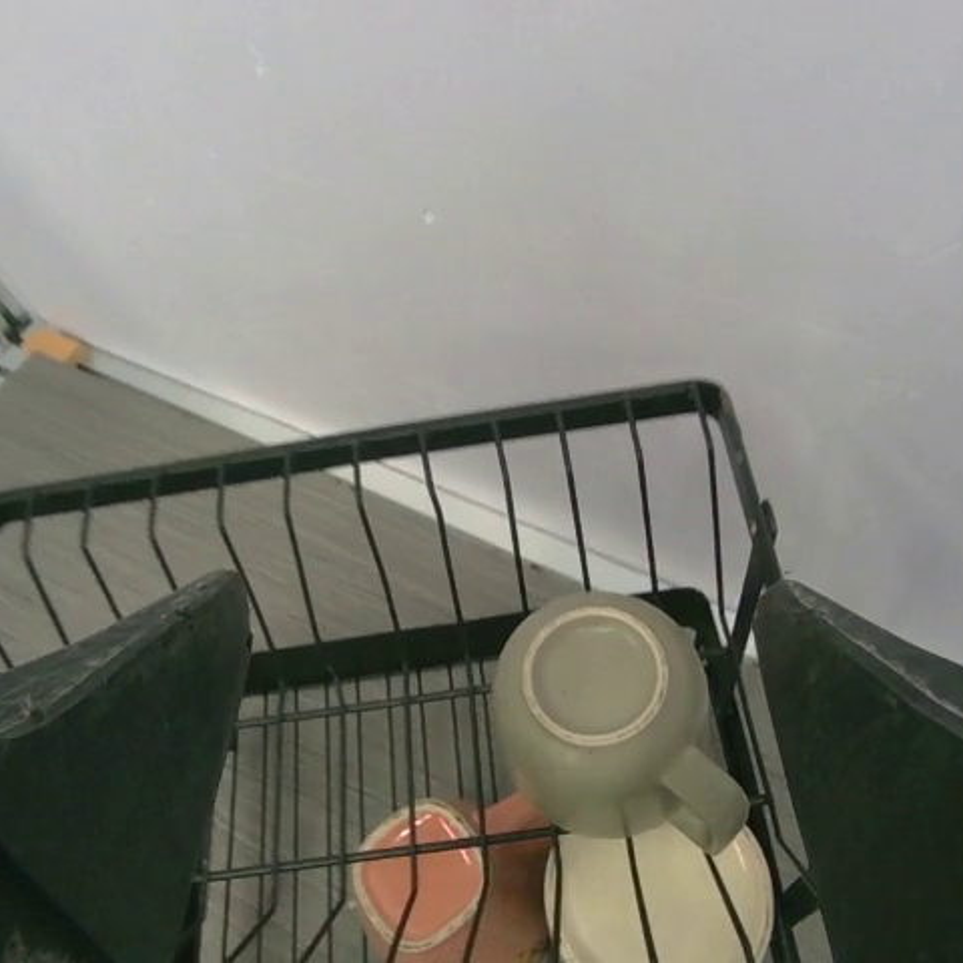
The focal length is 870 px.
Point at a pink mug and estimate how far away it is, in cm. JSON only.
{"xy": [448, 883], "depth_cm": 32.5}
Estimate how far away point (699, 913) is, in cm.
26.8
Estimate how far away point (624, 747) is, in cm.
22.7
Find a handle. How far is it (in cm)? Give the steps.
Pixel: (713, 803)
Opposite edges: (668, 771), (737, 831)
Apparent size = √((737 - 668)² + (831 - 771)²) = 91 px
Physical size ≈ 2.5 cm
Depth = focal length · physical size / apparent size = 870 · 2.5 / 91 = 23.9 cm
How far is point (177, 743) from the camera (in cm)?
11.7
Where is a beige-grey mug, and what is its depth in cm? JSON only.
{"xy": [600, 703], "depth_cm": 23.3}
